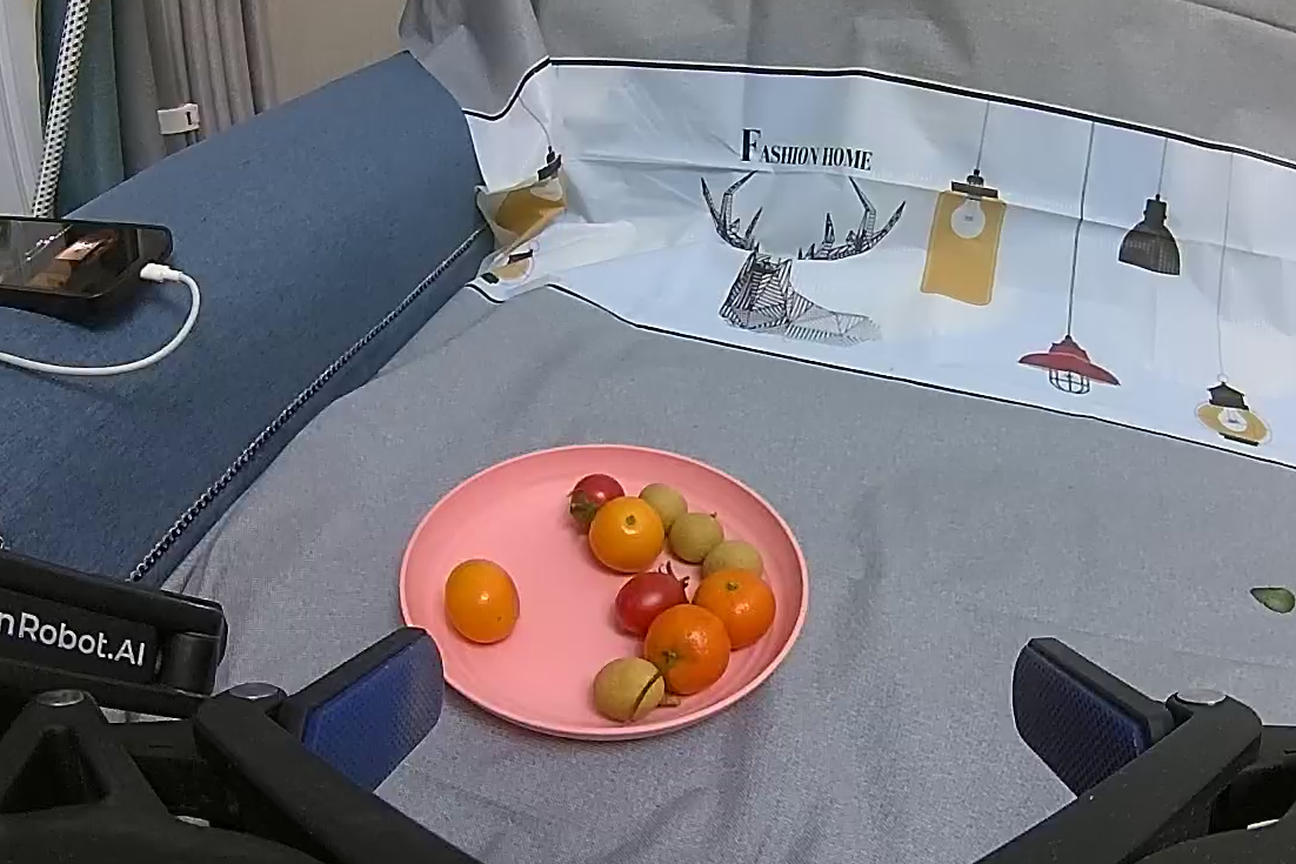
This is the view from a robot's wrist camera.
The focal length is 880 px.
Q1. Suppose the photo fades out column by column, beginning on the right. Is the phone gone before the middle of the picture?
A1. No.

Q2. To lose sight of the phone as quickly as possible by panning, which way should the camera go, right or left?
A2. Right.

